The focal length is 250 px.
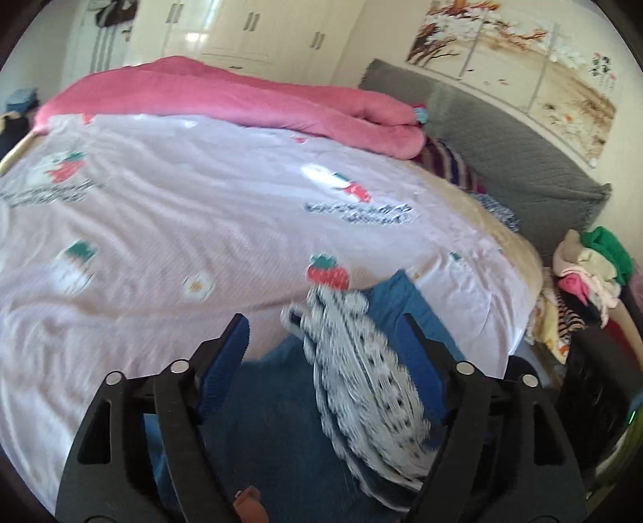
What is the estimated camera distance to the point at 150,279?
202 mm

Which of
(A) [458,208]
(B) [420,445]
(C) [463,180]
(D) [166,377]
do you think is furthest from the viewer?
(C) [463,180]

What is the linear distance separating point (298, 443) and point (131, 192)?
36.1cm

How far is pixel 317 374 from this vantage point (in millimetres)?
163

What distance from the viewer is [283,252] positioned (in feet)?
0.993

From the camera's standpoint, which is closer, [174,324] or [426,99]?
[174,324]

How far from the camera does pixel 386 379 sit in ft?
0.517

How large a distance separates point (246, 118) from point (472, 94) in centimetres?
172.5

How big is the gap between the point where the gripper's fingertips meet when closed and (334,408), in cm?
7.3

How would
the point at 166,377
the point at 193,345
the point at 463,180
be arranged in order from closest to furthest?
the point at 166,377
the point at 193,345
the point at 463,180

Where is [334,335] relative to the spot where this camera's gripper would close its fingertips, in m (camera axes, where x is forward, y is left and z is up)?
(0.047, -0.010, -0.024)

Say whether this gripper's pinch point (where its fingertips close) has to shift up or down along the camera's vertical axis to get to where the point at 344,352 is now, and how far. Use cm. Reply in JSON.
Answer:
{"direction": "down", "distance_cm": 3.4}

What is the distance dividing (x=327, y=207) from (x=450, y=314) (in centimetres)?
26.3

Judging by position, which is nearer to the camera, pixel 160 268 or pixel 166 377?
pixel 166 377

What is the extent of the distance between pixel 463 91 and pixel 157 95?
6.129ft

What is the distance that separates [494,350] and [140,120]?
845 millimetres

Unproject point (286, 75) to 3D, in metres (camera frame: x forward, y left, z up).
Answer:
(2.193, 0.384, 2.001)

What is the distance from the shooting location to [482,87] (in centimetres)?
120.9

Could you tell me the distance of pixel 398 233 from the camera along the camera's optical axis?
444 mm

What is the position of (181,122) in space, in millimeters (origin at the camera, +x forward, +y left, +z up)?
(467, 339, 327)

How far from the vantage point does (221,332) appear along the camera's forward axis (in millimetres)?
195

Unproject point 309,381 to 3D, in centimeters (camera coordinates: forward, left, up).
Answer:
(17.2, 0.9, -9.5)

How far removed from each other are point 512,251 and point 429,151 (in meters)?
0.710

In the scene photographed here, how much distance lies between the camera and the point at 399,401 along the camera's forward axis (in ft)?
0.478

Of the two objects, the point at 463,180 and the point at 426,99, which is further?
the point at 426,99

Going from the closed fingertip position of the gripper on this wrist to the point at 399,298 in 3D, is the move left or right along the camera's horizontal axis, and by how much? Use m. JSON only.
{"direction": "right", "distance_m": 0.084}

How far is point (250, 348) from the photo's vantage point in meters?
0.194
